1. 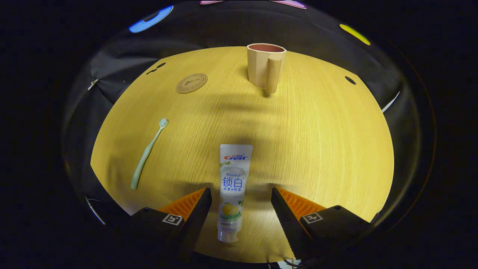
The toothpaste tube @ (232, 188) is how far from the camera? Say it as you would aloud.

fourteen centimetres

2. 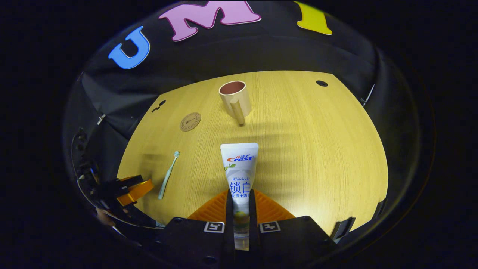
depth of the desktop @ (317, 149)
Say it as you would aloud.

twenty-five centimetres

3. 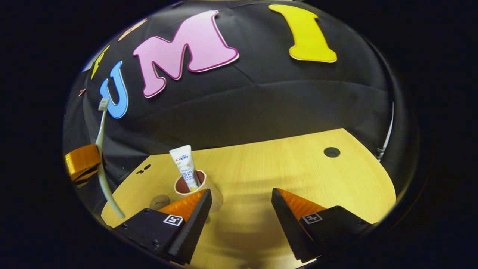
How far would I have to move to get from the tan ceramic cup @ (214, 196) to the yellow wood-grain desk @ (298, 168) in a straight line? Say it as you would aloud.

twenty-two centimetres

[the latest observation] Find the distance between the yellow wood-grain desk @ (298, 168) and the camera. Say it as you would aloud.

twenty-eight centimetres

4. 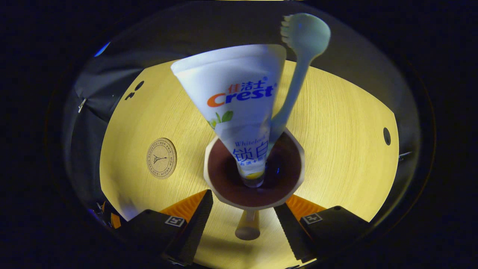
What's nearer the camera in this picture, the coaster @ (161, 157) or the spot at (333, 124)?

the spot at (333, 124)

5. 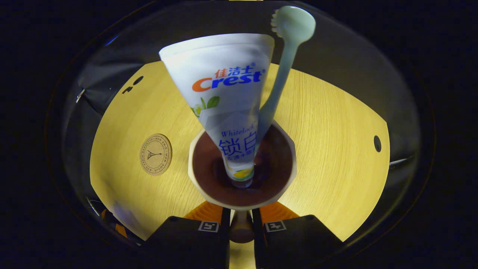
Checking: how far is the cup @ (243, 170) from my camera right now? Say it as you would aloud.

nine centimetres

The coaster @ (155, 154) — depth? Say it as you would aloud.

twenty centimetres

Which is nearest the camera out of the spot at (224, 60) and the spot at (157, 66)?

the spot at (224, 60)

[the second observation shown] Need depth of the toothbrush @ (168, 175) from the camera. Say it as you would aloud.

thirty centimetres

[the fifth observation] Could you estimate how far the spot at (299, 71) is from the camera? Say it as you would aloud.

twenty-five centimetres

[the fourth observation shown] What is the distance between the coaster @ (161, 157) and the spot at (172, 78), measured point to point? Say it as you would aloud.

twenty-five centimetres

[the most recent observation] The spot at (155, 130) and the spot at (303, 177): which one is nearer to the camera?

the spot at (303, 177)

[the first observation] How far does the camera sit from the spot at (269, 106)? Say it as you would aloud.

twenty-two centimetres

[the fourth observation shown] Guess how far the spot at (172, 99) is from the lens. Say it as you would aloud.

twenty-four centimetres

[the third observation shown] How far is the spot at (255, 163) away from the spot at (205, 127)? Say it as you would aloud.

twenty-three centimetres

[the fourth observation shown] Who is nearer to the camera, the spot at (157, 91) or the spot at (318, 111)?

the spot at (318, 111)

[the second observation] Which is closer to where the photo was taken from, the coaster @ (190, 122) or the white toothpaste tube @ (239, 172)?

the white toothpaste tube

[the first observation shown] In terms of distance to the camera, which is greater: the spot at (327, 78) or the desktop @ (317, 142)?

the spot at (327, 78)

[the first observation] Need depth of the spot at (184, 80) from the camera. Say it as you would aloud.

twenty-nine centimetres

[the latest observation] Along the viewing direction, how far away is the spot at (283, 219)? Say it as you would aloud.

seven centimetres

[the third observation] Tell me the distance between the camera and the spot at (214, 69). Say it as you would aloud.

twenty-eight centimetres

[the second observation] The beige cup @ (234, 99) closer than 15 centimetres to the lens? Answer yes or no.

no

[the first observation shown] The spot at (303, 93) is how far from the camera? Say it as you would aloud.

twenty-three centimetres

